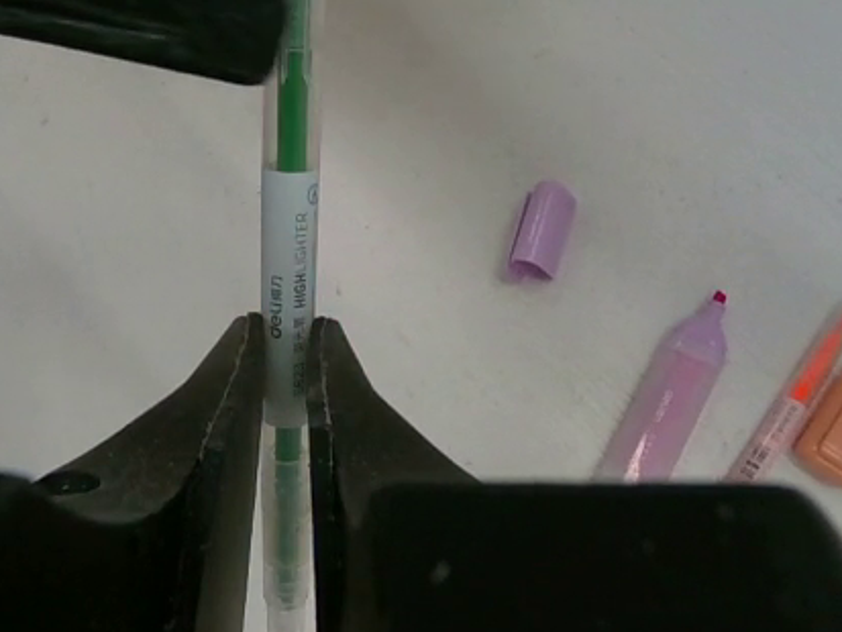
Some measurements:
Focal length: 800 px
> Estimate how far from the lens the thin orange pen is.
From where the picture was taken, the thin orange pen is about 30.6 cm away.
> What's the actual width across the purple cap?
Edge to edge, the purple cap spans 2.1 cm.
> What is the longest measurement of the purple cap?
At full length, the purple cap measures close to 4.3 cm.
